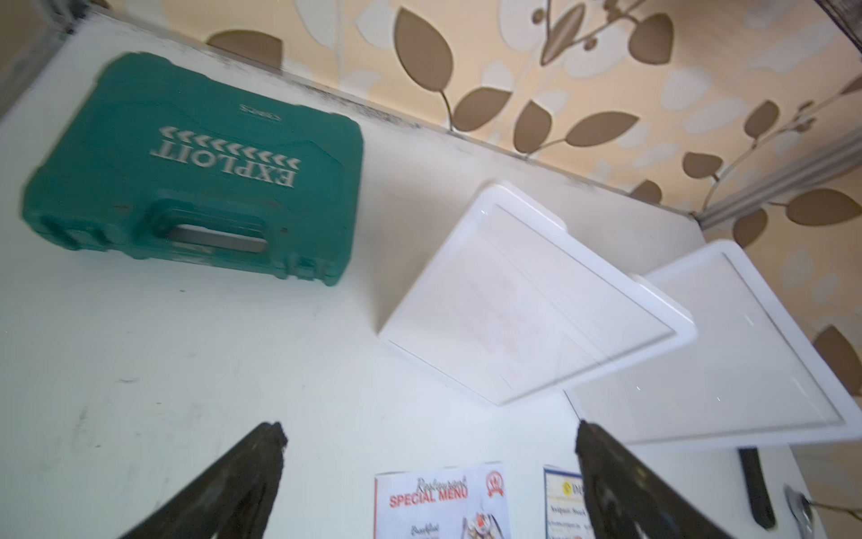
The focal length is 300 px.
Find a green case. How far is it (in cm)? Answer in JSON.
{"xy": [195, 171], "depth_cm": 27.5}
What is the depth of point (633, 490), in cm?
6.8
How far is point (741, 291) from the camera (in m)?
0.263
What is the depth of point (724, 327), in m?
0.274
